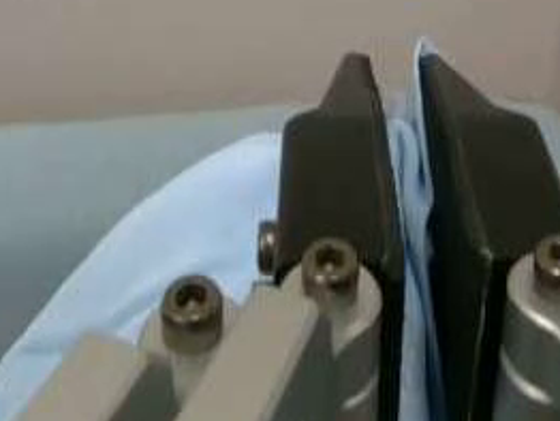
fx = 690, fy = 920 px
does the spot at pixel (137, 125) sit further than 40 cm away from the lens
Yes

At what distance from the camera does the spot at pixel (437, 18) appear?
73.5 cm

The spot at pixel (82, 157) is how far from the camera?
55.3 cm

